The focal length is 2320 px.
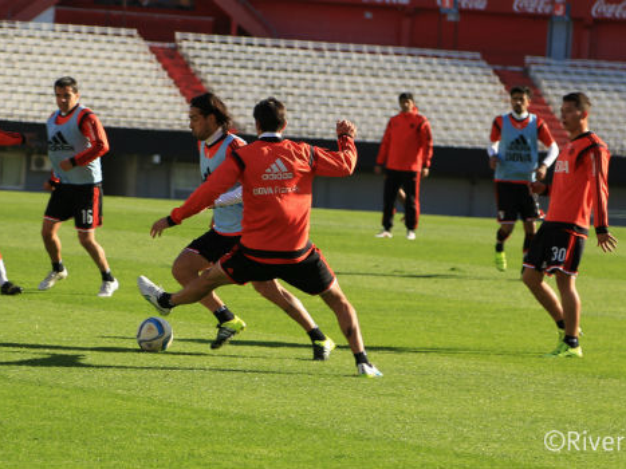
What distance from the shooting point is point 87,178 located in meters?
24.6

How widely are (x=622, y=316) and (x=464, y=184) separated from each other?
1927 inches

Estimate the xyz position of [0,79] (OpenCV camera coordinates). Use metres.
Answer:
(-9.84, -4.88, 72.95)

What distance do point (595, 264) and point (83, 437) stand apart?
26.5 meters

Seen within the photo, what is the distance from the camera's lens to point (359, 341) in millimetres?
16255

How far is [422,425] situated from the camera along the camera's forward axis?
13407 millimetres

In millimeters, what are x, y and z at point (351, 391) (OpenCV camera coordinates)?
(255, 1033, 15207)

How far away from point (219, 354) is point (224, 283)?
164 centimetres

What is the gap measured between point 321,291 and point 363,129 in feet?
197

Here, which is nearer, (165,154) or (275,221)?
(275,221)

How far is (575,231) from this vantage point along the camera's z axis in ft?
63.7

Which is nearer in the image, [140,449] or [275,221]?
[140,449]

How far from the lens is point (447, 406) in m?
14.6

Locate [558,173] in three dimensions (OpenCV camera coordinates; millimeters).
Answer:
(2084, -518, 19731)

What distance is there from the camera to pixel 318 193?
240 feet

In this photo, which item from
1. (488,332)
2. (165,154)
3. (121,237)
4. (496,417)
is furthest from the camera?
(165,154)

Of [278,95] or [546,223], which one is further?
[278,95]

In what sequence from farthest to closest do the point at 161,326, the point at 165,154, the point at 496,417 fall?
1. the point at 165,154
2. the point at 161,326
3. the point at 496,417

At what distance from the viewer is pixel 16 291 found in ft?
77.5

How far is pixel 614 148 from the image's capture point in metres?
78.8

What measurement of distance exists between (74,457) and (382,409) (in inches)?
132

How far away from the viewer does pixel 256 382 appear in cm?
1564

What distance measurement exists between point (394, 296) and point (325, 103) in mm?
51318
